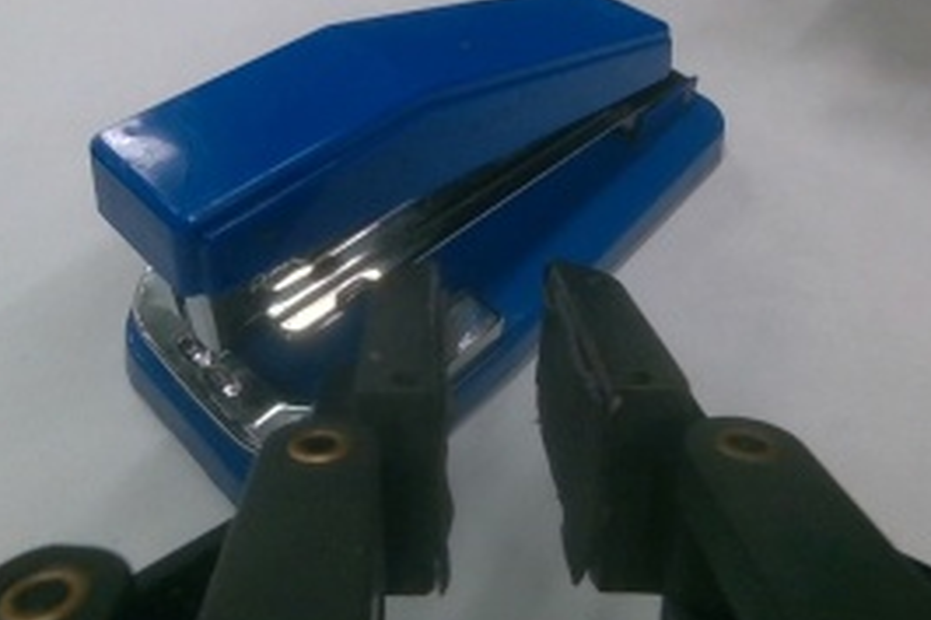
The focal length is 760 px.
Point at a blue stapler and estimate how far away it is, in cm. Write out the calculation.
Pixel: (481, 138)
Edges: (347, 27), (478, 393)
Size in pixels = √((478 - 347)² + (393 - 27)²) = 389 px
Physical size ≈ 6.4 cm
Distance = focal length · physical size / size in pixels = 760 · 6.4 / 389 = 12.5 cm
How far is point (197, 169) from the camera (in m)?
0.092
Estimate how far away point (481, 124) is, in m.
0.117
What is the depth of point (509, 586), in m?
0.117
